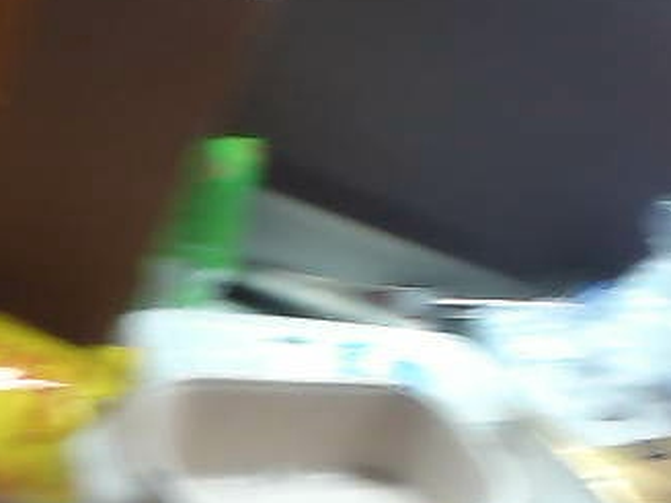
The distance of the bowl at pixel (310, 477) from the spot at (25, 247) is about 189 millimetres.
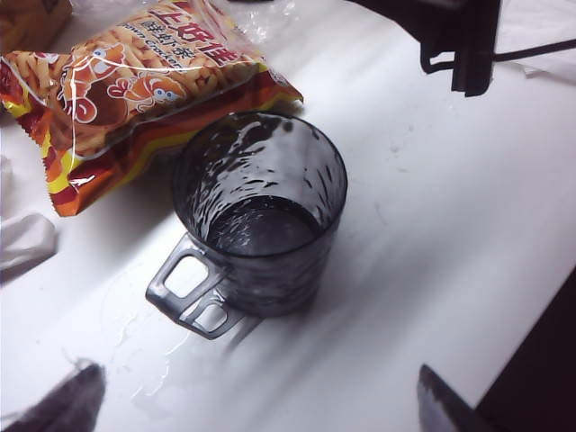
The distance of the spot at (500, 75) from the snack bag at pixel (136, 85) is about 294 millimetres.
